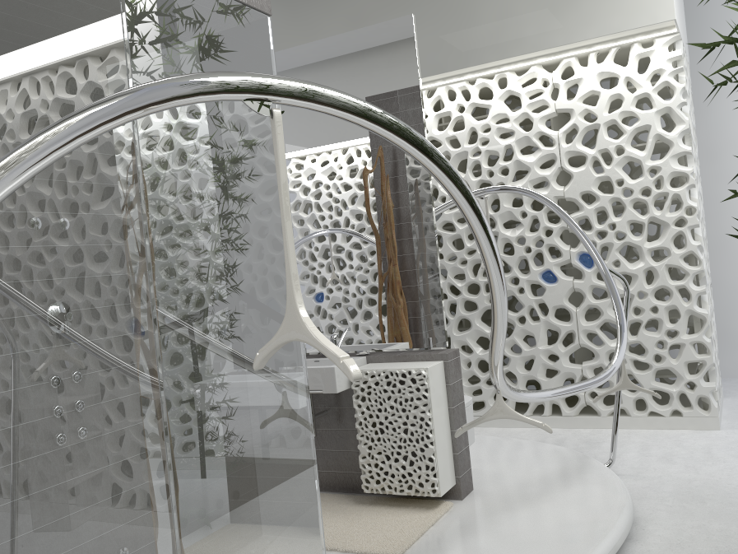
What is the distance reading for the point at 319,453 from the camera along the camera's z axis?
462cm

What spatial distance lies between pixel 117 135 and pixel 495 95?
4.76 m

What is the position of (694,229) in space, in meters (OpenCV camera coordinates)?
(2.62, -0.38, 5.92)

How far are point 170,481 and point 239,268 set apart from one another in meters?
0.75

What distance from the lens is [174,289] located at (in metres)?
2.22

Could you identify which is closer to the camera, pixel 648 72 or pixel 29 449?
pixel 29 449

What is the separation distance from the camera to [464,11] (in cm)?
607

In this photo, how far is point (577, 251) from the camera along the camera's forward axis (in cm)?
616

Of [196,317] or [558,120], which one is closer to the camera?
[196,317]

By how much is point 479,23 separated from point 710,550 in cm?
426

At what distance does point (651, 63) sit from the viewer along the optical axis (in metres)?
5.85

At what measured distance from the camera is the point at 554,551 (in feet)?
11.1

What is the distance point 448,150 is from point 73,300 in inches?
188

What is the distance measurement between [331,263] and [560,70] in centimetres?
290

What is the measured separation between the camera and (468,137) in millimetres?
6561

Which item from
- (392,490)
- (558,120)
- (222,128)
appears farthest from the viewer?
(558,120)

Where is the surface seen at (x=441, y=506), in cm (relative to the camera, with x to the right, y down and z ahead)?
(40, 128, 409)

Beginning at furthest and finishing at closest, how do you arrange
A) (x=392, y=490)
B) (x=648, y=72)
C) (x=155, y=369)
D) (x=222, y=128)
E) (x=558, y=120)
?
(x=558, y=120)
(x=648, y=72)
(x=392, y=490)
(x=222, y=128)
(x=155, y=369)

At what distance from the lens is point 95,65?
7.22 ft

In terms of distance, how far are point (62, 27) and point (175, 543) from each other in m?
1.62

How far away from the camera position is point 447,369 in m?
4.20

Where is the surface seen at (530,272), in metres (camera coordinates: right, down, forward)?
(1.40, -0.04, 6.38)

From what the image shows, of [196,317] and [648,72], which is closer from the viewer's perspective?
[196,317]
